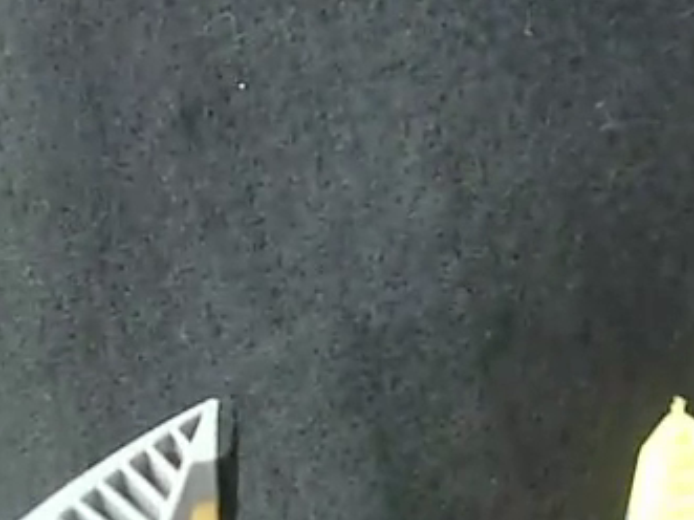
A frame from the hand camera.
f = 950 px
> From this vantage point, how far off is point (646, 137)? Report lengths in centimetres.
14.0 centimetres
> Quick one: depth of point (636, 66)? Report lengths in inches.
5.5 inches
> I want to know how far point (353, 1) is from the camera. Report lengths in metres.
0.150 metres
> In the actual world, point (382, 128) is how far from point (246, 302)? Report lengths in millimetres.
35 millimetres
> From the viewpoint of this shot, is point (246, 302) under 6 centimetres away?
No
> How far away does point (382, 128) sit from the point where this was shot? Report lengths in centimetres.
14.8 centimetres
